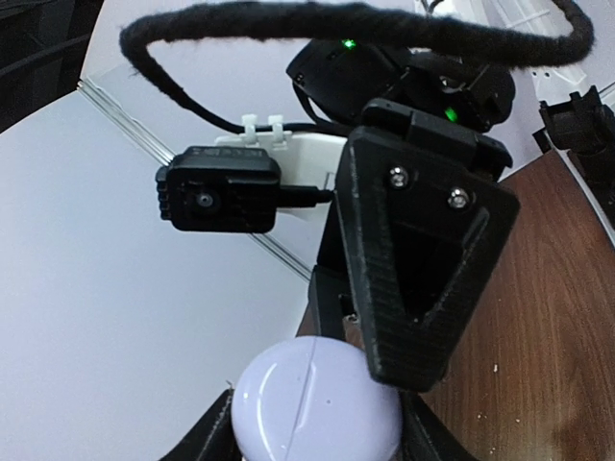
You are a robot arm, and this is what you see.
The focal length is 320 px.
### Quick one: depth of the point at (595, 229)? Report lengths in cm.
Roughly 31.1 centimeters

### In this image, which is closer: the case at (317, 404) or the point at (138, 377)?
The case at (317, 404)

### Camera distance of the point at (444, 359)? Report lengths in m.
Roughly 0.071 meters

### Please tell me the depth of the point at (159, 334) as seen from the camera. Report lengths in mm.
Roughly 622 millimeters

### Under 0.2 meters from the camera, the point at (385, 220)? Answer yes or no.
Yes

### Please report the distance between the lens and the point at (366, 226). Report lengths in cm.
Roughly 8.4 centimeters

